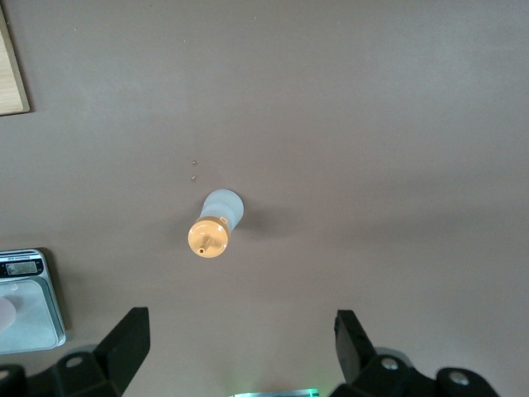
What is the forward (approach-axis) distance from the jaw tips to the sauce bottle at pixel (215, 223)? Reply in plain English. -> Depth-wise, along the approach, the sauce bottle at pixel (215, 223) lies in front of the fingers by 25.6 cm.
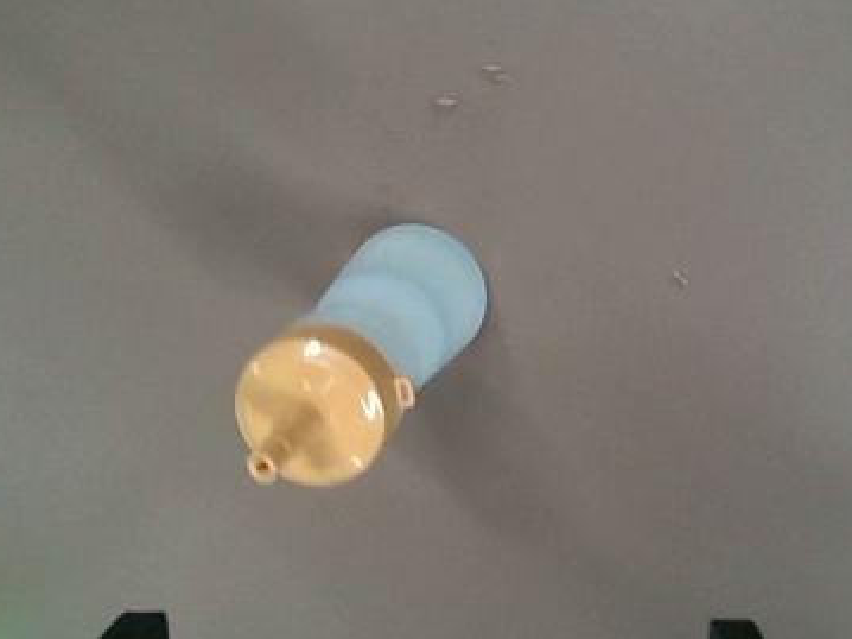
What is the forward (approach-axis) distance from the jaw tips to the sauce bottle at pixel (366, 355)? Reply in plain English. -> Depth-wise, along the approach, the sauce bottle at pixel (366, 355) lies in front of the fingers by 14.3 cm.
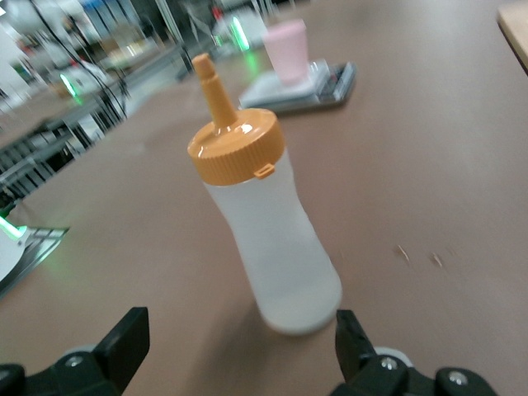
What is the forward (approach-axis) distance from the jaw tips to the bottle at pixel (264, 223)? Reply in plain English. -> Depth-wise, along the approach, the bottle at pixel (264, 223) lies in front of the fingers by 2.4 cm.
